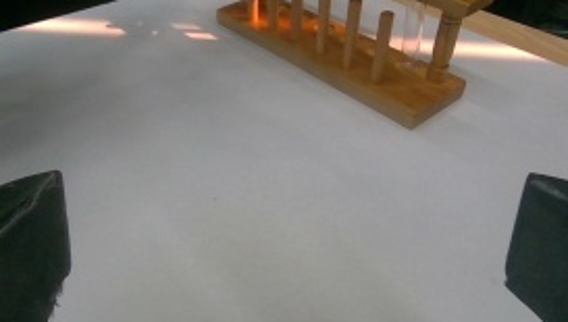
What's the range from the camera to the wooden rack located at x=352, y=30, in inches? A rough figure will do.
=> Close to 14 in.
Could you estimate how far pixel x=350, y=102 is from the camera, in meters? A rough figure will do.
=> Depth: 0.37 m.
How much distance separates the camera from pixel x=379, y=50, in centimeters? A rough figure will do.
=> Around 34 cm.
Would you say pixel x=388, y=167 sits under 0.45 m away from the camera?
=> yes
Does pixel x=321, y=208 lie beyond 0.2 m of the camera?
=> yes
